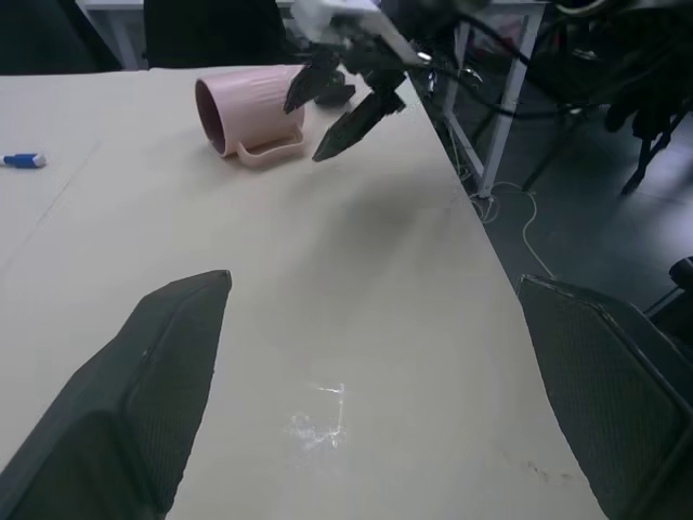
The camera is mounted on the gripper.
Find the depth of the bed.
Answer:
I can't see the bed here.
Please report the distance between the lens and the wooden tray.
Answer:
I'd need a view that shows the wooden tray, and this one doesn't.
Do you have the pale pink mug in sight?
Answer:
yes
